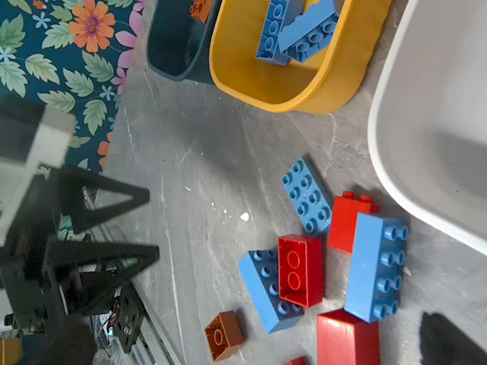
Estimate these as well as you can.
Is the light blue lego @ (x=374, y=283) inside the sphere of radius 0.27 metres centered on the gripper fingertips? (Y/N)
Y
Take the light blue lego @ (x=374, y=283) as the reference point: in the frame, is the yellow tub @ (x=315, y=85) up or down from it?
up
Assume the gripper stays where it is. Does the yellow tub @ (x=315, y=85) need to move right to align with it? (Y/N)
N
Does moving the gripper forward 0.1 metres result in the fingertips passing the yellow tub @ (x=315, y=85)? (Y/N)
N
